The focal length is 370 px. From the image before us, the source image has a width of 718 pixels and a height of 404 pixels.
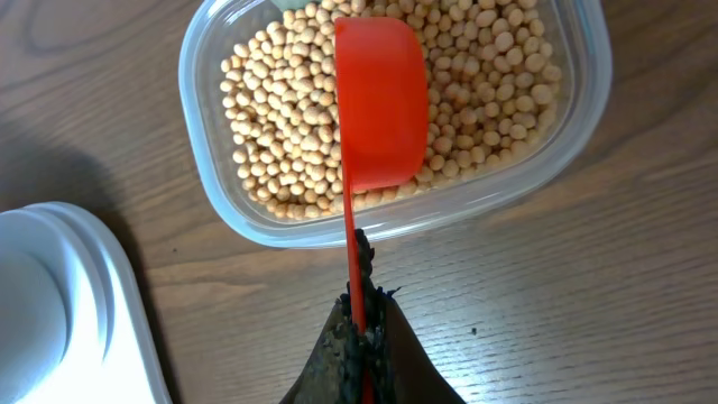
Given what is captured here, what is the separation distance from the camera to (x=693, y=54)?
161 mm

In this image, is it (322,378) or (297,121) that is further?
(297,121)

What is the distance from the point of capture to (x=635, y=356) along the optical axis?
6.86 inches

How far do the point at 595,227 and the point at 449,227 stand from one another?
7.0 centimetres

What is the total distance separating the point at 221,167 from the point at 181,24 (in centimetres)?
14.9

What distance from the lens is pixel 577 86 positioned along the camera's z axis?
12.0cm

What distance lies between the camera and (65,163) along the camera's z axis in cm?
29.1

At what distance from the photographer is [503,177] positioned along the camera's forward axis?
0.127 m

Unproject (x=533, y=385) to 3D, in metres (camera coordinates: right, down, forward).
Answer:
(0.094, 0.098, 0.190)

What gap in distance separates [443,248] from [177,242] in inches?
7.27

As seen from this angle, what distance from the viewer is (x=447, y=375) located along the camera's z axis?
0.669ft

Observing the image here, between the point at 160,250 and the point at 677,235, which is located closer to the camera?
the point at 677,235

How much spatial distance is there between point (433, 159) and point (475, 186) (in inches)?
0.97

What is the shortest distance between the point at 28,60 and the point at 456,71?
35.1 cm

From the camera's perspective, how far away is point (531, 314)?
0.618 feet

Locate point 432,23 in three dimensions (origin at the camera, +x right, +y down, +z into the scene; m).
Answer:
(0.032, -0.073, 0.149)

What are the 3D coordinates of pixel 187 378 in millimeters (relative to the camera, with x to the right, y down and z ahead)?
(-122, 130, 263)

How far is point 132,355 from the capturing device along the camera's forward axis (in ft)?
0.816

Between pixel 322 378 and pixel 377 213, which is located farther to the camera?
pixel 377 213

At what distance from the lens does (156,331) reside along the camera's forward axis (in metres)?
0.270

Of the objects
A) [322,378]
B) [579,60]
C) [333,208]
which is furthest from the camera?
[333,208]

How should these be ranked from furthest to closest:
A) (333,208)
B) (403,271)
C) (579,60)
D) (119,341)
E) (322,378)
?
(119,341) → (403,271) → (333,208) → (579,60) → (322,378)

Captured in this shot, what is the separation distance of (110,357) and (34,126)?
203 mm
